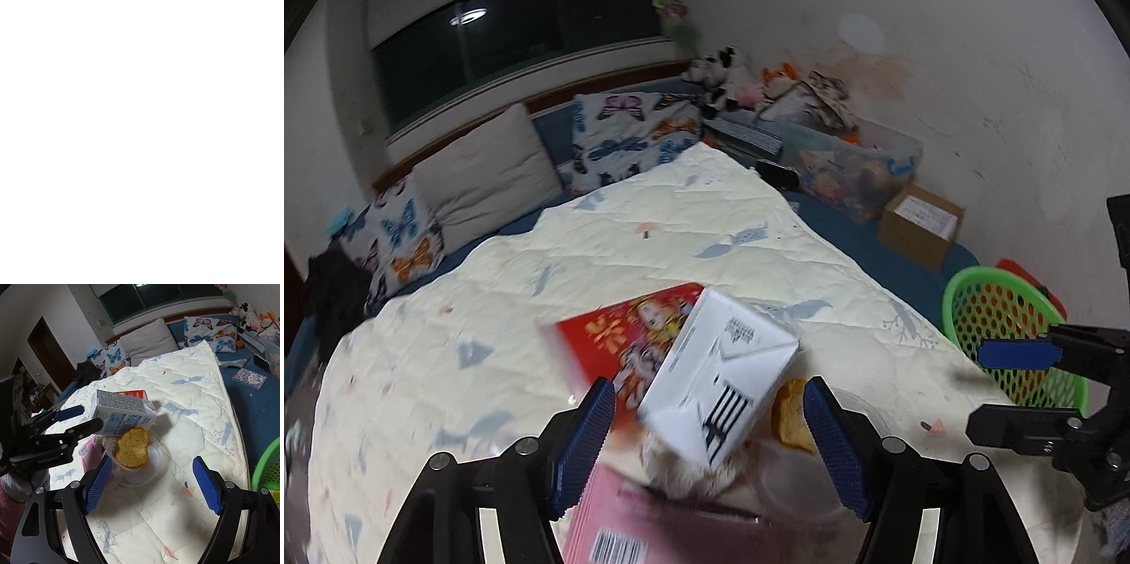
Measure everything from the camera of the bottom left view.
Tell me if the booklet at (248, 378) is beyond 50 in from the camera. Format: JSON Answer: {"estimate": false}
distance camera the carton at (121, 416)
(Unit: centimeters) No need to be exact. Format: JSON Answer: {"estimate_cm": 20}
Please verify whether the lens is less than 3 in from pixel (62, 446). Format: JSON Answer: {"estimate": false}
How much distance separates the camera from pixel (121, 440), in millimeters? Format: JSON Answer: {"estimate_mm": 216}
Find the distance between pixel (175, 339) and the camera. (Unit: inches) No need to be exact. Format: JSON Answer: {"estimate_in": 51}
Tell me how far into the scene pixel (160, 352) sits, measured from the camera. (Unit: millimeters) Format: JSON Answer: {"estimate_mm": 1300}
